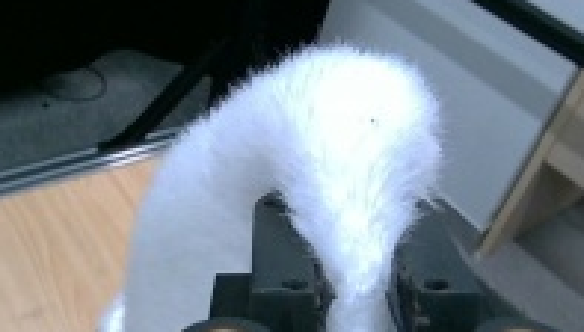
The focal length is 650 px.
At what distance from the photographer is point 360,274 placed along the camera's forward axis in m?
0.093

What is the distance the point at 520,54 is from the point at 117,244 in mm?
1093

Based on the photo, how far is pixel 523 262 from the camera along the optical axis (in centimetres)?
168.0

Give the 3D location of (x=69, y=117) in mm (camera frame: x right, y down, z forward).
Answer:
(-590, -129, 1709)

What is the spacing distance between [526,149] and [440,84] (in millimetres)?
265

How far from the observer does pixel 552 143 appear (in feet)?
4.757

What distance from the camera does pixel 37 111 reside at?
1695 mm

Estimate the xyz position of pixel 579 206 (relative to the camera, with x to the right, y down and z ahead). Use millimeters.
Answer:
(867, 122, 1948)

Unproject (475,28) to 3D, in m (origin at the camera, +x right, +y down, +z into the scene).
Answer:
(0.417, -0.312, 1.486)

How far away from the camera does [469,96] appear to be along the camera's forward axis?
1551mm

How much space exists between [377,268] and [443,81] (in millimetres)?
1560

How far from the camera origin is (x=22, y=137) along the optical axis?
1595mm

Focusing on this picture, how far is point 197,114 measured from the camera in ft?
6.226

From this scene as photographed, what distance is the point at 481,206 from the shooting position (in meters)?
1.620

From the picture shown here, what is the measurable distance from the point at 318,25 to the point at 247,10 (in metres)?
0.241

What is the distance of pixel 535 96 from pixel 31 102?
4.145 ft

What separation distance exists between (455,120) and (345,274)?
156.8 centimetres

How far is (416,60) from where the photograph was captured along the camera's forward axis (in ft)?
5.377
